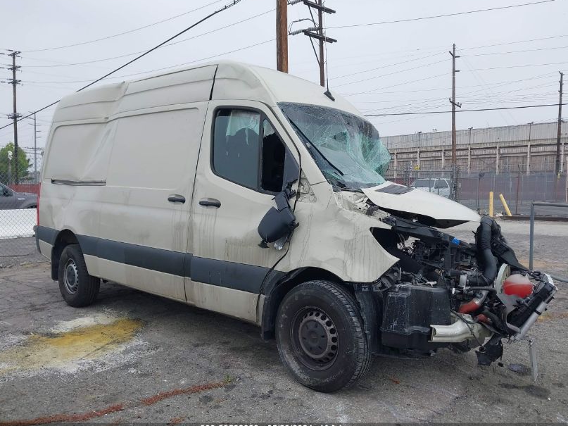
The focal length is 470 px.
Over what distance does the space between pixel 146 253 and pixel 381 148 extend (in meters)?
2.77

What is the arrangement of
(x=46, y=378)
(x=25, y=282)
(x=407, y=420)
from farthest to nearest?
(x=25, y=282) → (x=46, y=378) → (x=407, y=420)

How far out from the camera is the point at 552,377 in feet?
13.5

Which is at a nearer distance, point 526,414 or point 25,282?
point 526,414

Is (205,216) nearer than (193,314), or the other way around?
(205,216)

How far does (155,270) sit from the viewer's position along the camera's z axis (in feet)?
16.0

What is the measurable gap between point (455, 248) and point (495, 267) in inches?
15.4

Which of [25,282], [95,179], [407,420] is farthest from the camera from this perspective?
[25,282]

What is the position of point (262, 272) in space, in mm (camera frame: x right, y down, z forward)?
(-177, 501, 3970)

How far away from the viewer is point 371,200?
3.62 m

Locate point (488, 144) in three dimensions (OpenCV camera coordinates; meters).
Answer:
(21.29, -7.13, 49.56)

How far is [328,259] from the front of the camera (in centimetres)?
358

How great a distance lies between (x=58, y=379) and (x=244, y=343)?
172 centimetres

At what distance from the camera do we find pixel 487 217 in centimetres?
430

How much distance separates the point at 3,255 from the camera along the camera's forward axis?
9880 millimetres

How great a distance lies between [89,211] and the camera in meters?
5.76

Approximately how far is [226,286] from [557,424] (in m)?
2.71

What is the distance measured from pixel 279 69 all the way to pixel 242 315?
888 cm

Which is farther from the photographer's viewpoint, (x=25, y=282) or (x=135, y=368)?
(x=25, y=282)

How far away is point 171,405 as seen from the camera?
350 cm

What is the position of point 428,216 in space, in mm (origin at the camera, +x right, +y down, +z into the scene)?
(1126, 27, 3688)

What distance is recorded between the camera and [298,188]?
150 inches

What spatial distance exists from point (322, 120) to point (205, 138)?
3.68ft
